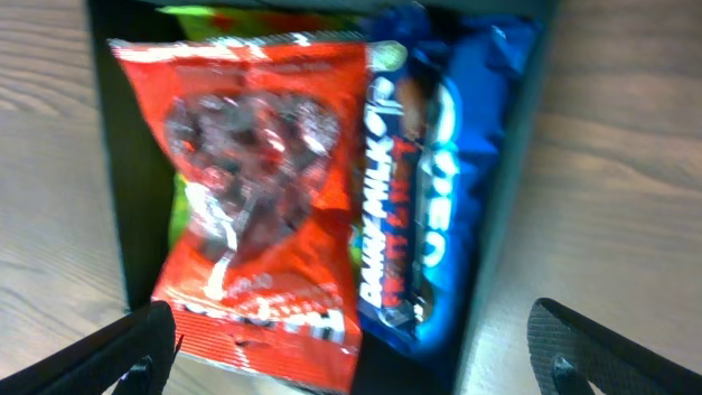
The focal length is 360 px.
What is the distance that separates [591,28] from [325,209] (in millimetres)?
142

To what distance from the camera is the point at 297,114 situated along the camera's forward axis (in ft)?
0.490

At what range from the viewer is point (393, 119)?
137 millimetres

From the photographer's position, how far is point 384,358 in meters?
0.192

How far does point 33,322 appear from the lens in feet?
1.492

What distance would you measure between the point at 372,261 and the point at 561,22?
0.447ft

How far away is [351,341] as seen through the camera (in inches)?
6.62

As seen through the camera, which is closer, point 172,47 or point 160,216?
point 172,47

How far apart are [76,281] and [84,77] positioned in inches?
8.90

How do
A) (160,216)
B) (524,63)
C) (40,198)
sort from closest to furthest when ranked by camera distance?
(524,63)
(160,216)
(40,198)

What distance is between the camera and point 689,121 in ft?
0.512

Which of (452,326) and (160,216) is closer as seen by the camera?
(452,326)

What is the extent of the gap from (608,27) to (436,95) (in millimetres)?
83

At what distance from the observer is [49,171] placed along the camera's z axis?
0.343m

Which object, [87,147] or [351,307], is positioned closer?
[351,307]

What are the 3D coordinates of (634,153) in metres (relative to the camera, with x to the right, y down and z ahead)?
(0.130, -0.020, 0.167)

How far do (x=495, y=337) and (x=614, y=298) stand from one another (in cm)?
6.7

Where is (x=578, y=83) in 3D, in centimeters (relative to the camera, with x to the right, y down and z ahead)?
(10.5, -5.3, 16.7)

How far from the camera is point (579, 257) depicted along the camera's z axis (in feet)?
0.619

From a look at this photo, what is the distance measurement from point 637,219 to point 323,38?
16.9cm

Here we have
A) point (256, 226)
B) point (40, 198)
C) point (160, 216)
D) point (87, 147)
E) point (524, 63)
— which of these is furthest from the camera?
point (40, 198)

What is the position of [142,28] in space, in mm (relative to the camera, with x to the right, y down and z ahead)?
(-109, -88, 186)

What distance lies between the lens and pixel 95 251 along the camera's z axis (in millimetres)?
354
